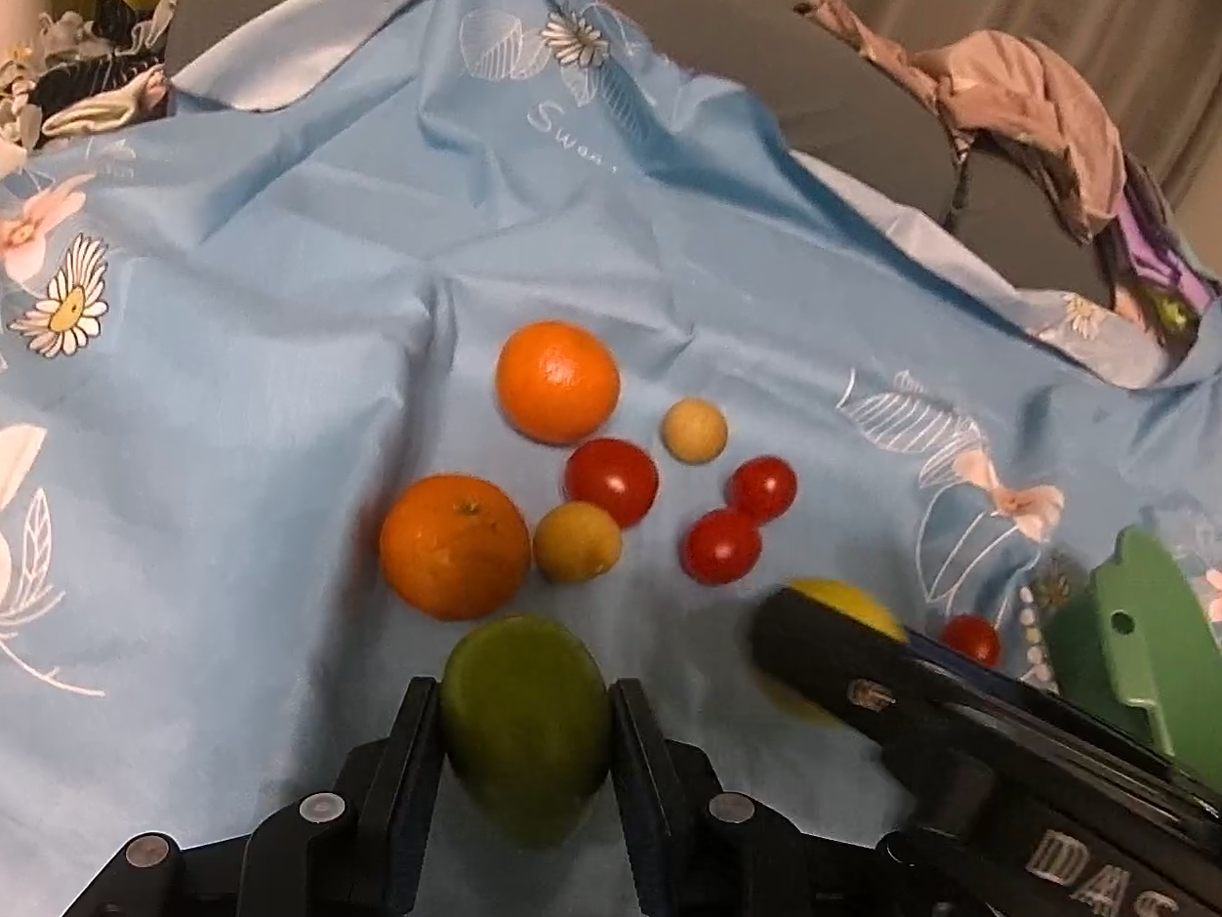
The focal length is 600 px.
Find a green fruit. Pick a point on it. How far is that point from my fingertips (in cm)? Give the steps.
Where the fingertips would meet: pixel (527, 697), depth ~ 13.1 cm
Green fruit: pixel (526, 731), depth ~ 9.9 cm
Ahead = object depth - fingertip depth = 9.9 - 13.1 = -3.2 cm
Right of the fingertips ~ 0.0 cm
Down from the fingertips ~ -0.2 cm
Total distance = sqrt(ahead**2 + right**2 + down**2) = sqrt((-3.2)**2 + 0.0**2 + (-0.2)**2) = 3.2 cm
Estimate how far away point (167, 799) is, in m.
0.126
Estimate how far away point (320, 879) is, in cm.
6.6
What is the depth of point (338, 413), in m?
0.175
